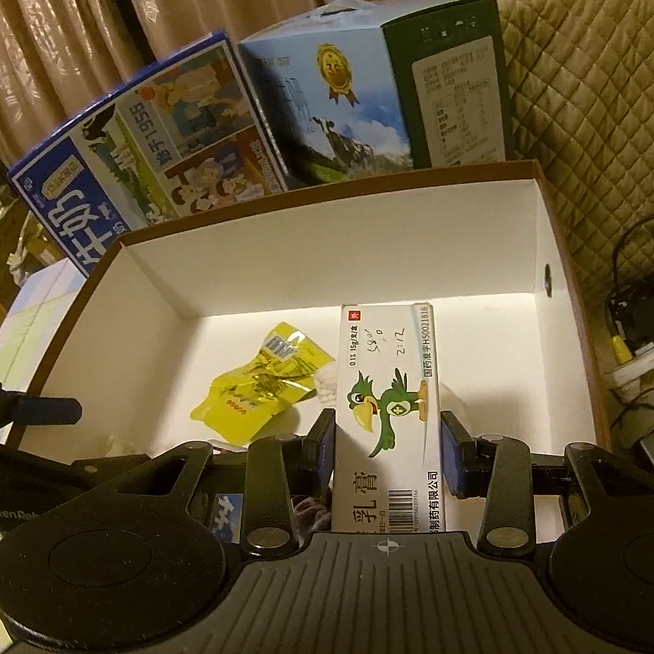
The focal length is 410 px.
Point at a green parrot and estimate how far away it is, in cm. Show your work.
Location: (395, 401)
Edge pixels: (356, 418), (426, 390)
Span in pixels = √((426 - 356)² + (418 - 390)²) = 75 px
Physical span ≈ 2.6 cm
Depth = focal length × physical span / span in pixels = 410 × 2.6 / 75 = 14.2 cm
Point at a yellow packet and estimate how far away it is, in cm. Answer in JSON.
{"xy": [256, 391], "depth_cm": 28.4}
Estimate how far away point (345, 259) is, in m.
0.30
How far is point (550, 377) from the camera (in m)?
0.25
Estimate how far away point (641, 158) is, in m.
0.44
